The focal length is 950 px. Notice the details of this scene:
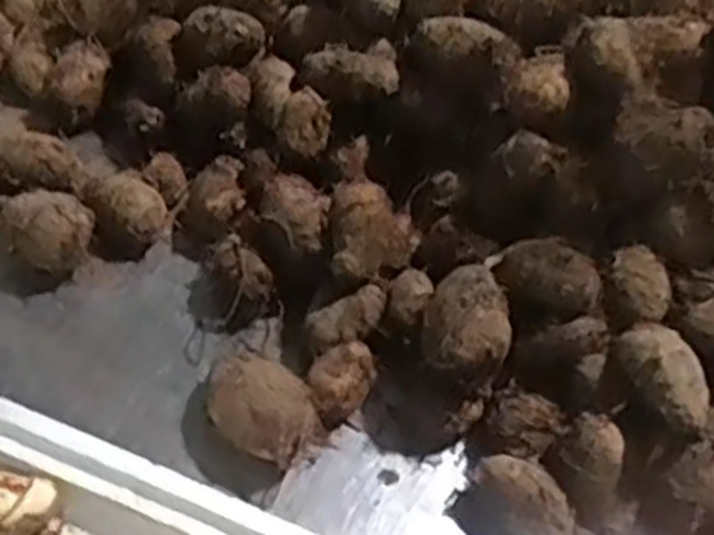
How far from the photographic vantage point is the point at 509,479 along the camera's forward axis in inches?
21.04

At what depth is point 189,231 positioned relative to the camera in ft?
2.177

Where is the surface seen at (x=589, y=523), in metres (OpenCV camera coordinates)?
(0.127, 0.141, 0.529)

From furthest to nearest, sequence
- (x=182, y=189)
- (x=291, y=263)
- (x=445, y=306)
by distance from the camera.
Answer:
(x=182, y=189) > (x=291, y=263) > (x=445, y=306)

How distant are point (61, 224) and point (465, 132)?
0.266 metres

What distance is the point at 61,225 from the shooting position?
1.974 feet

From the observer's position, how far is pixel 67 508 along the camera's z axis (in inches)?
19.84

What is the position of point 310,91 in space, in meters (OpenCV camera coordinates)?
(-0.031, -0.119, 0.645)

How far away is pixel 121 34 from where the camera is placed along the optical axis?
0.708 meters

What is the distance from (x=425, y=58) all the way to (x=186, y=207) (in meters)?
0.196

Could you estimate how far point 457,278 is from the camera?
56.7 centimetres

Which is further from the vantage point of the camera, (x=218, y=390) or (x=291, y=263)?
(x=291, y=263)

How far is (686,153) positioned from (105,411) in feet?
1.202

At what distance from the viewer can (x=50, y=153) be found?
643mm

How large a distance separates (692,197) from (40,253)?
39.9 cm

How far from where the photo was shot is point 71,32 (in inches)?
28.64

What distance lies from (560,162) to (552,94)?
0.136 ft

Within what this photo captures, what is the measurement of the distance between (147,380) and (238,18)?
259 millimetres

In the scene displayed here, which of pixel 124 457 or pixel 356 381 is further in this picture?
pixel 356 381

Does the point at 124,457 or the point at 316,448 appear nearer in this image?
the point at 124,457

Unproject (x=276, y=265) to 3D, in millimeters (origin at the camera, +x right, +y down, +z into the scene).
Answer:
(-52, -1, 611)

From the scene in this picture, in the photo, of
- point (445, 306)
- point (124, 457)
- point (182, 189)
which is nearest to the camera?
point (124, 457)

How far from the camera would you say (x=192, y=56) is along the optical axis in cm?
67.7
